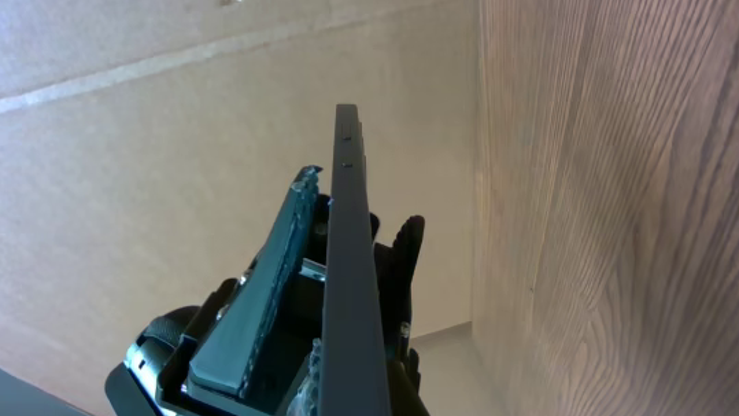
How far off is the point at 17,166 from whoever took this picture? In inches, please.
17.5 inches
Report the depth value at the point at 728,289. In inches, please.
9.9 inches
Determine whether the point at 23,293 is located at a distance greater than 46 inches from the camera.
no
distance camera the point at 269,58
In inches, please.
17.1 inches
